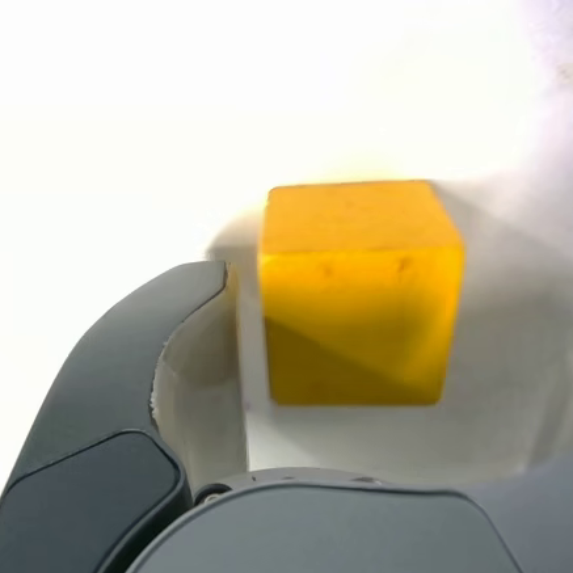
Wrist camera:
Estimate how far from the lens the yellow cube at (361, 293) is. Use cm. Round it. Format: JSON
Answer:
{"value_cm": 10}
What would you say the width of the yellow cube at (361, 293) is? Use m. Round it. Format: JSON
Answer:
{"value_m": 0.04}
